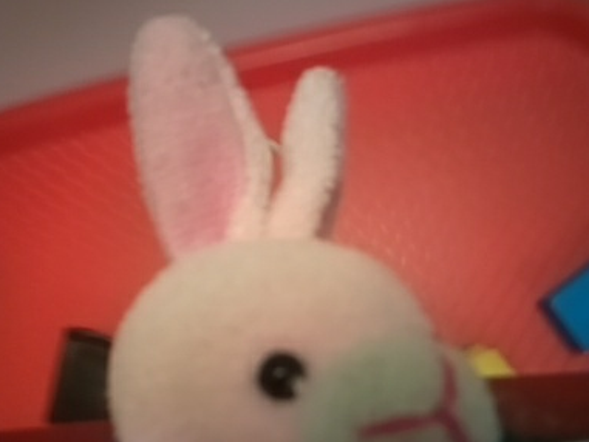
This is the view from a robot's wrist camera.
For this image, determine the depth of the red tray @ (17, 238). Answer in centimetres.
25.8

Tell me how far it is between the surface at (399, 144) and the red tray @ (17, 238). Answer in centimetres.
19.8

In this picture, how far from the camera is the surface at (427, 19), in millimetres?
259

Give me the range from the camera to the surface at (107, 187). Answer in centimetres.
25.9

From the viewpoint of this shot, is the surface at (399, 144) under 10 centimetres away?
no

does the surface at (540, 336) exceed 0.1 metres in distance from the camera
yes

